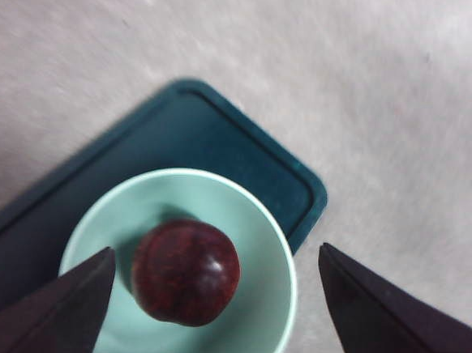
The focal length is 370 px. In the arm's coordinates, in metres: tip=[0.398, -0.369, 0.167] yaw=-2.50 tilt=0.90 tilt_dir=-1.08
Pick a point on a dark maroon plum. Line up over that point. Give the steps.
Dark maroon plum: pixel (186, 271)
Where the gripper would land: (193, 301)
Error right in the image ~ -0.005 m
Error up in the image ~ 0.014 m
Image right, in the arm's axes = (cos(yaw), sin(yaw)) = (cos(-2.50), sin(-2.50)) = (-0.801, -0.598)
Image up, in the arm's axes = (-sin(yaw), cos(yaw)) = (0.598, -0.801)
Move = error right * image right + error up * image up = -0.005 * (-0.801, -0.598) + 0.014 * (0.598, -0.801) = (0.012, -0.008) m
New position = tip + move = (0.398, -0.369) + (0.012, -0.008) = (0.410, -0.377) m
Distance to move = sqrt(0.012**2 + (-0.008)**2) = 0.014 m
Lined up before moving (within 0.02 m)? 0.014 < 0.02, so yes
